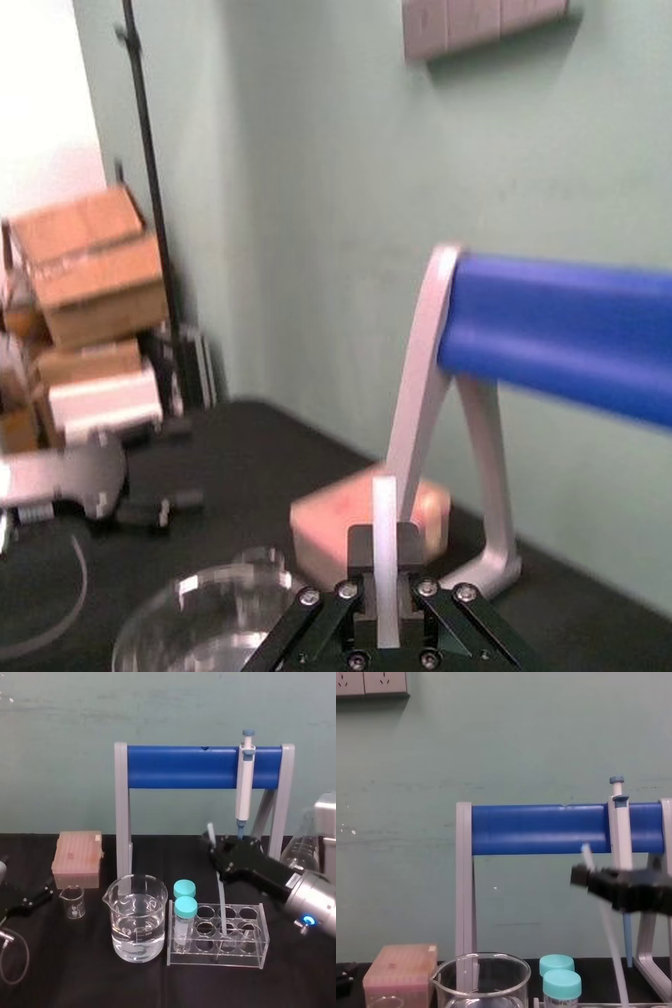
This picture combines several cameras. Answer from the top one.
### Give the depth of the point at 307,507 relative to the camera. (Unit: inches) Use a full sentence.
The point at 307,507 is at a depth of 18.2 inches.

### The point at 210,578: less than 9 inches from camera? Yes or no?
no

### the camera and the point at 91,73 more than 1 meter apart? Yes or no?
yes

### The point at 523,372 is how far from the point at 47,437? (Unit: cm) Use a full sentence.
The segment joining the point at 47,437 and the point at 523,372 has a length of 215.1 centimeters.

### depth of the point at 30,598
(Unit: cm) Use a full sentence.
Seen from the camera, the point at 30,598 lies at a depth of 45.7 centimeters.

